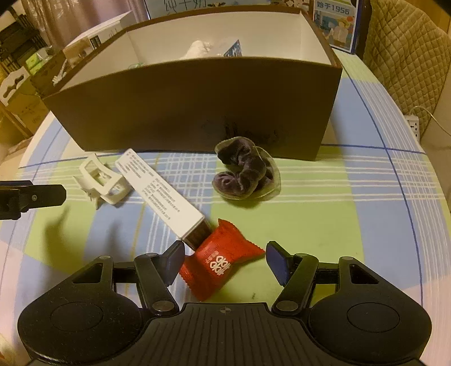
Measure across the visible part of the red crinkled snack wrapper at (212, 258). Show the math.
Physical size ≈ 6.2 cm
Opposite edges: (185, 281), (242, 235)
Size in the image = √((242 − 185)² + (281 − 235)²) = 73 px
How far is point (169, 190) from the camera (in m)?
0.18
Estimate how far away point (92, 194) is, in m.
0.21
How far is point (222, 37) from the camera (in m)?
0.31
